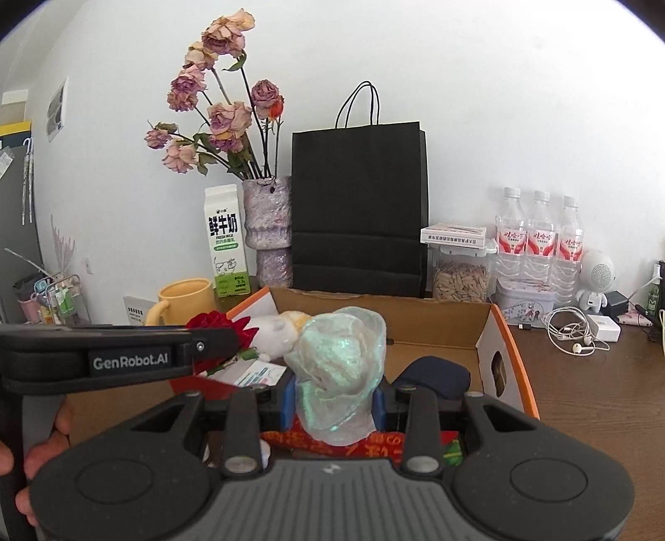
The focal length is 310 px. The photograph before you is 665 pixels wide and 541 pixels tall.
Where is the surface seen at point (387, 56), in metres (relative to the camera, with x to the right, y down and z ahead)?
(0.113, -0.506, 0.487)

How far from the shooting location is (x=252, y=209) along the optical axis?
1.952 feet

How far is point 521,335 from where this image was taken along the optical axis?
0.427 meters

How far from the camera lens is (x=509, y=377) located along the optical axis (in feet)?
0.818

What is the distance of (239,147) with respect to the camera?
1.675ft

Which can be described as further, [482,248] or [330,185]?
[330,185]

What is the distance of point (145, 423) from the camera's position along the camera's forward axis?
0.068 meters

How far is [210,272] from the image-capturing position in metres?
0.871

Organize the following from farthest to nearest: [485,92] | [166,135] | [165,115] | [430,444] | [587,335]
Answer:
[165,115]
[166,135]
[485,92]
[587,335]
[430,444]

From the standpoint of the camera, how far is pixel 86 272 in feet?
4.175

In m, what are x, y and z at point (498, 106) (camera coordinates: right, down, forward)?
(0.320, -0.374, 0.448)

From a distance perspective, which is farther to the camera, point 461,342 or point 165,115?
point 165,115

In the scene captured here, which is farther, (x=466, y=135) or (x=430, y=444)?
(x=466, y=135)

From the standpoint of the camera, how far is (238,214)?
589 mm

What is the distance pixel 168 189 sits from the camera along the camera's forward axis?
2.739 ft

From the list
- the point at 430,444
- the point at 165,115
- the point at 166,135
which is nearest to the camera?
the point at 430,444

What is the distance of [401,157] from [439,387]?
36.7cm

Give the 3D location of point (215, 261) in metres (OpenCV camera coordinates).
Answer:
(-0.244, -0.080, 0.609)

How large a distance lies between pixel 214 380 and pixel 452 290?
1.333 feet

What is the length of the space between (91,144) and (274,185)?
1.172 m

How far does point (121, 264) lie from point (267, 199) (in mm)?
914

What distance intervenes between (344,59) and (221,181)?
0.446 metres

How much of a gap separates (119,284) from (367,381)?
1.401 metres
